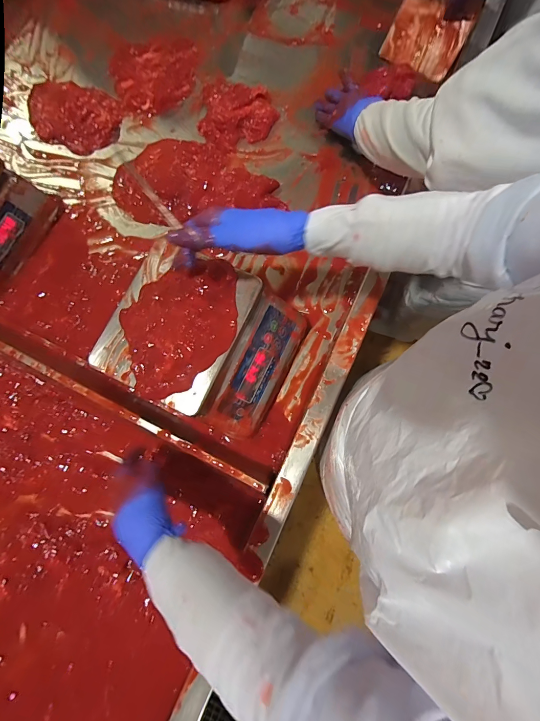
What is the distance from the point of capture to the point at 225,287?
46.3 centimetres

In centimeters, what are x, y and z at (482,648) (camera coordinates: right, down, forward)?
(8.8, 11.9, 13.4)

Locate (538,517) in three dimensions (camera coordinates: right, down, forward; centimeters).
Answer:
(11.4, 6.7, 13.8)

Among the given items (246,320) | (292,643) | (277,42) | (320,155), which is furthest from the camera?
(277,42)

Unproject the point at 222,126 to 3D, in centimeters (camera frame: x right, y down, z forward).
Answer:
(-9.7, -47.8, 66.2)

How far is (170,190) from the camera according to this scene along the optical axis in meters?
0.65

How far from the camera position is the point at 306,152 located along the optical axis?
0.66 m

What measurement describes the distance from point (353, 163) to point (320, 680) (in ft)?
2.43

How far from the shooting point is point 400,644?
0.16 m

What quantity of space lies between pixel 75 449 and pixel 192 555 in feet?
1.15

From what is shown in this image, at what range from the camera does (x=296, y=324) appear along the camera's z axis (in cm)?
53.7

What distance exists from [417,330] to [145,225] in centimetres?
90.3

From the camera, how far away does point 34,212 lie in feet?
2.02

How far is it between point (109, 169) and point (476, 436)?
820 millimetres

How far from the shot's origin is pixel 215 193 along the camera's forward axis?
0.63 m

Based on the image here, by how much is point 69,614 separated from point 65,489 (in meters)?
0.19

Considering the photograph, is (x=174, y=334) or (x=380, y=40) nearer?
(x=174, y=334)

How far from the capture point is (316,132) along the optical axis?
66.3 centimetres

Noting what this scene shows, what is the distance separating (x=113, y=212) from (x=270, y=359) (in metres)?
0.47

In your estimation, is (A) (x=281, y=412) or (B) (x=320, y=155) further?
(B) (x=320, y=155)

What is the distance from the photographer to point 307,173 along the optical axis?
645mm

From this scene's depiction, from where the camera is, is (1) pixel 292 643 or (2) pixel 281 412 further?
(2) pixel 281 412

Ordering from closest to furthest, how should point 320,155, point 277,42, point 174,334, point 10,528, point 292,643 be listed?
1. point 292,643
2. point 174,334
3. point 10,528
4. point 320,155
5. point 277,42
